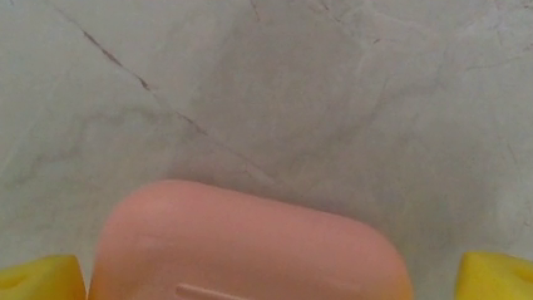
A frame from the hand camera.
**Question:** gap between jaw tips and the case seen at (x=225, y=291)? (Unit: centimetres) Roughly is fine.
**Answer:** I estimate 1 centimetre.

